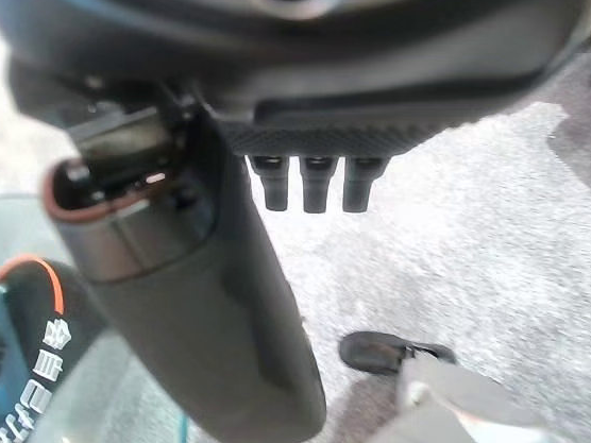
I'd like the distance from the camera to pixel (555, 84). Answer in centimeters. Looks like 60.9 centimeters.
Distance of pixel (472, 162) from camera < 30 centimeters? No.
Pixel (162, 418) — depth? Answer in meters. Estimated at 0.586 meters.
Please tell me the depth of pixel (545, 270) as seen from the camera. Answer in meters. 0.545 meters from the camera.
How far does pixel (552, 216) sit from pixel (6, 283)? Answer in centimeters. Close to 80.1 centimeters.
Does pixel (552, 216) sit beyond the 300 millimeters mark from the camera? Yes.
